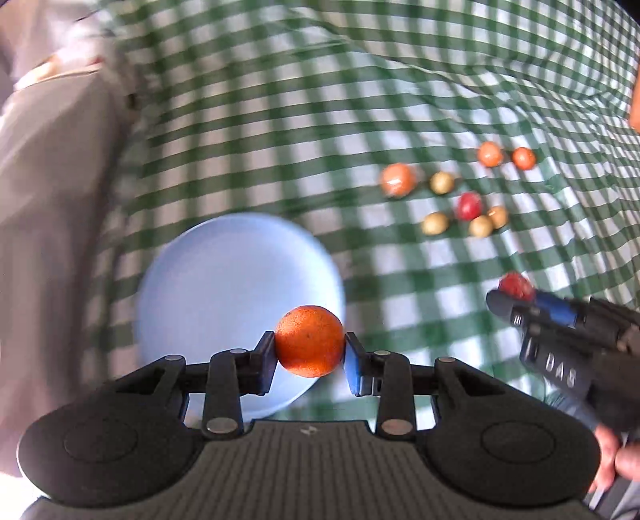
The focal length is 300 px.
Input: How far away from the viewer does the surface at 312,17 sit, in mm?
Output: About 342 millimeters.
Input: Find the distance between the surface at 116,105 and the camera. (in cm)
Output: 31.8 centimeters.
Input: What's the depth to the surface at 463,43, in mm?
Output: It's 400 millimeters away.
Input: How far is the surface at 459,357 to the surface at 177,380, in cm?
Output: About 27.1 centimeters, straight-line.
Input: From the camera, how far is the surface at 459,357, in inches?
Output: Around 10.4 inches.
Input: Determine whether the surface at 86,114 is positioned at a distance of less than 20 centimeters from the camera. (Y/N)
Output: N.
